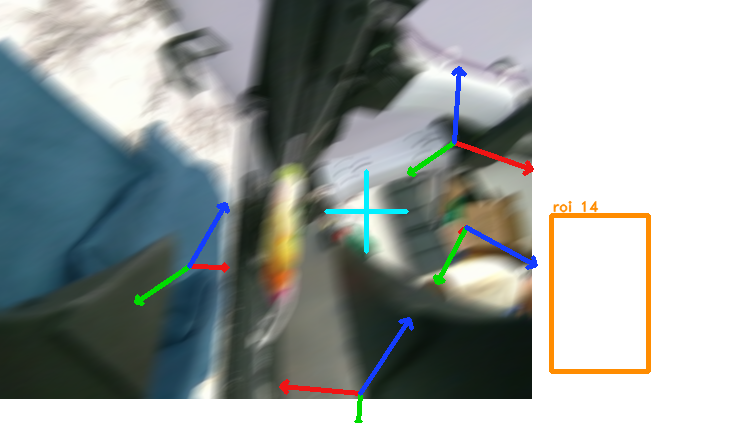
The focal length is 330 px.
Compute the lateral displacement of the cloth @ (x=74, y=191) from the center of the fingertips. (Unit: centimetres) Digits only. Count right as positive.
-16.6
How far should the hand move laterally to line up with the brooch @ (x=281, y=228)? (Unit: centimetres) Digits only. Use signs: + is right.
1.2
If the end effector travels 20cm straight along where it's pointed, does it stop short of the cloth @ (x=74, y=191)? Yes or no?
No.
